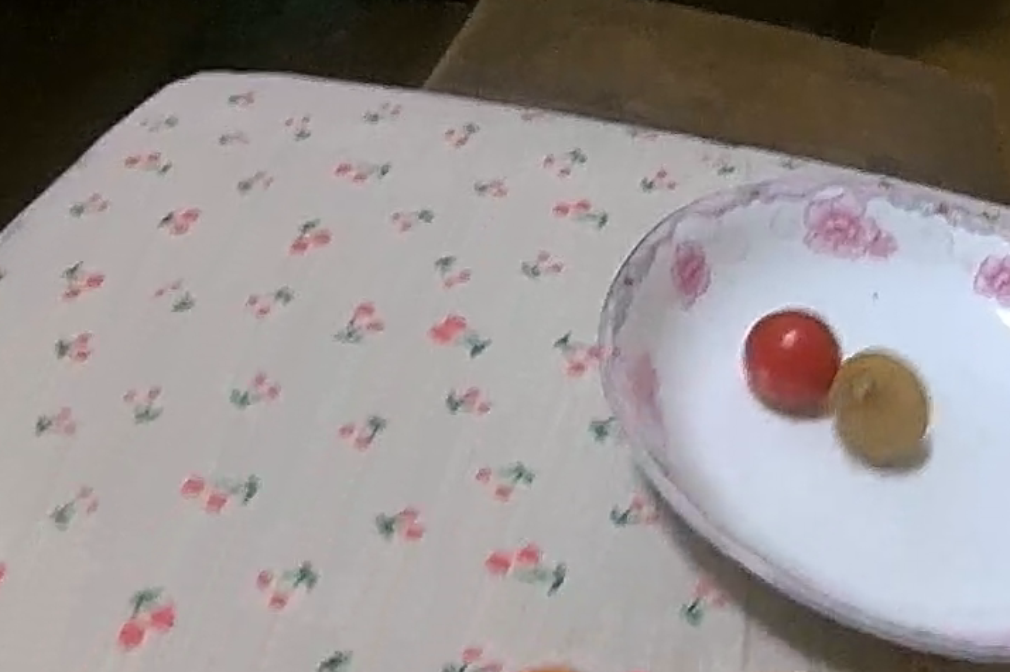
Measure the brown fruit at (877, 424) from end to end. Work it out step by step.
Actual size ≈ 3.4 cm
Edges: (875, 471), (882, 352)
Apparent size = √((882 - 875)² + (471 - 352)²) = 119 px
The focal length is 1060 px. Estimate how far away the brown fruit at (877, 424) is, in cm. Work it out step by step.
Distance from the camera = focal length · actual size / apparent size = 1060 · 3.4 / 119 = 30.3 cm
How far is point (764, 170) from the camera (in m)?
0.395
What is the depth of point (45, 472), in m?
0.250
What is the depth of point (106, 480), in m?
0.252
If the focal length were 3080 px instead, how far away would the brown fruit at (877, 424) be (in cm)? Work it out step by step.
Distance from the camera = focal length · actual size / apparent size = 3080 · 3.4 / 119 = 88.0 cm
